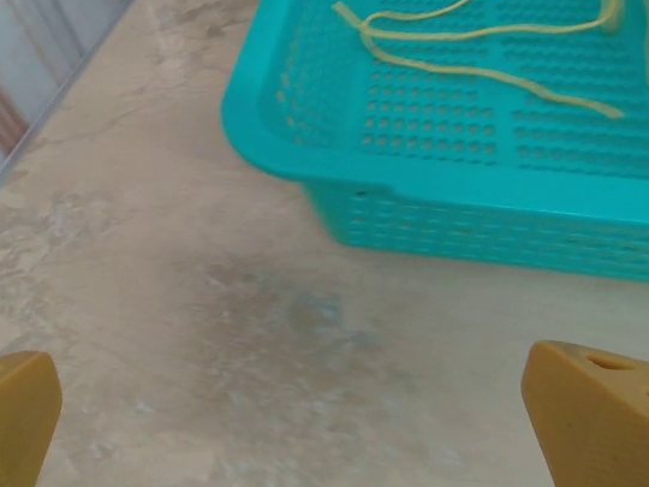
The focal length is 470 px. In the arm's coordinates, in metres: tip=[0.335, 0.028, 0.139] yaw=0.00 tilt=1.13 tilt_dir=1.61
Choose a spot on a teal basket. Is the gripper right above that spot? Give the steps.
Teal basket: at (462, 167)
Spot straight below the gripper: (307, 469)
Offset right in the picture ≈ 0.051 m
Offset up in the picture ≈ 0.061 m
Picture right, in the arm's axes = (cos(yaw), sin(yaw)) = (cos(0.00), sin(0.00)) = (1.000, 0.000)
Picture up, in the arm's axes = (-sin(yaw), cos(yaw)) = (0.000, 1.000)
Move = offset right × picture right + offset up × picture up = 0.051 × (1.000, 0.000) + 0.061 × (0.000, 1.000) = (0.051, 0.061) m
New position = tip + move = (0.335, 0.028) + (0.051, 0.061) = (0.386, 0.089) m
Length of the move = √(0.051² + 0.061²) = 0.080 m
Lined up (within 0.02 m)? 0.080 ≥ 0.02, so no
